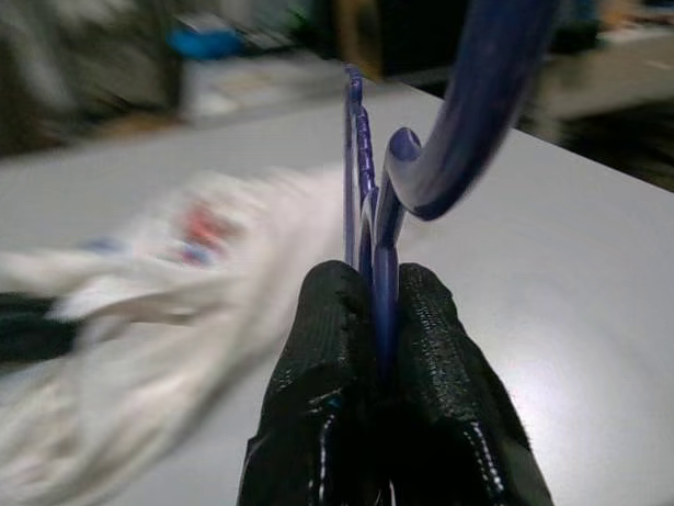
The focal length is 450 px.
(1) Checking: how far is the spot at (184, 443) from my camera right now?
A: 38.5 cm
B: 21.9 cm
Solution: B
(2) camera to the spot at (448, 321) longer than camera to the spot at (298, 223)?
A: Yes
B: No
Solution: B
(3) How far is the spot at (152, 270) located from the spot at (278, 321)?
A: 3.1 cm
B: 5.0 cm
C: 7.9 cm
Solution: C
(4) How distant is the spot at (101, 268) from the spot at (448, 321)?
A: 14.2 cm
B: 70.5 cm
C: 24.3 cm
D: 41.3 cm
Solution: C
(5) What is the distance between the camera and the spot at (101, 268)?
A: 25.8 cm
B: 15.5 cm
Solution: A
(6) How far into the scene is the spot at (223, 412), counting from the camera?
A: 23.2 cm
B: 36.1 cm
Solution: A
